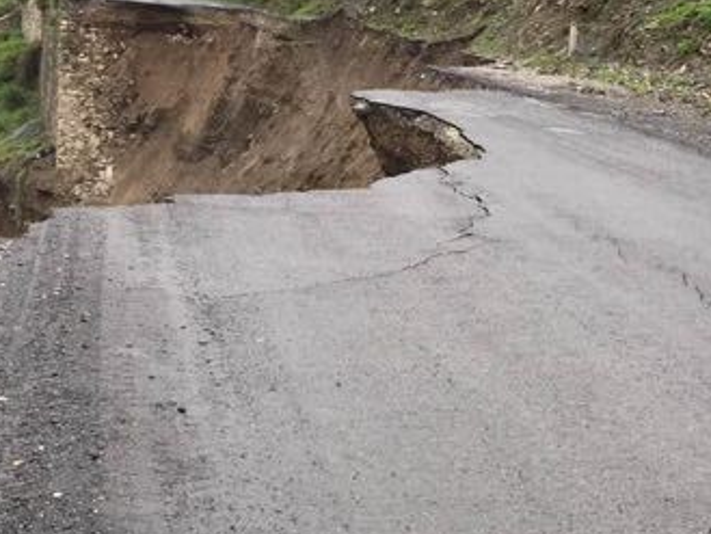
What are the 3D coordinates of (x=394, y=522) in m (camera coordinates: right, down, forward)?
(0.12, 0.77, 4.08)

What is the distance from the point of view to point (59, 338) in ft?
18.5

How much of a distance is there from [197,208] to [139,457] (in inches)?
195

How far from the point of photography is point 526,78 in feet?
65.5

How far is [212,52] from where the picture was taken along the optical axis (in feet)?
94.2

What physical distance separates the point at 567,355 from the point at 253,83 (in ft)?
71.5

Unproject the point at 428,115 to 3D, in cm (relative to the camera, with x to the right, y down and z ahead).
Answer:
(82, -168, 1488)

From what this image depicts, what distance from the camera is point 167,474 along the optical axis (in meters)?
4.30

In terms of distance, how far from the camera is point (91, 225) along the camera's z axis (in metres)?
8.28

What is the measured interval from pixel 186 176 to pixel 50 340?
21.6 meters

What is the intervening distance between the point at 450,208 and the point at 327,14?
20255mm

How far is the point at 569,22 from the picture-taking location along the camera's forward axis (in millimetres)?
22934

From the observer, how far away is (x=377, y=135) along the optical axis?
16228 mm

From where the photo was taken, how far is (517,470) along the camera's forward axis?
15.0 feet

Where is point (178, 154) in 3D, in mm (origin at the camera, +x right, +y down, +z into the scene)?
(-3573, -2280, 27384)

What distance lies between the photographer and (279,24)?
1121 inches
